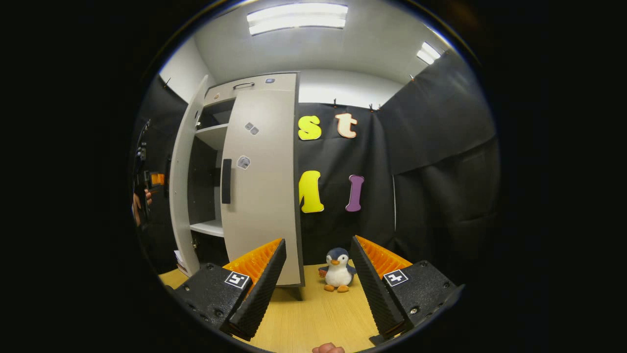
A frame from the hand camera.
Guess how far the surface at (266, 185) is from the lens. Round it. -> Somewhere near 42 cm.
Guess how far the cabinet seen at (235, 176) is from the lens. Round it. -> Somewhere near 41 cm.
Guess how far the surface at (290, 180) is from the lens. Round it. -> Somewhere near 43 cm.
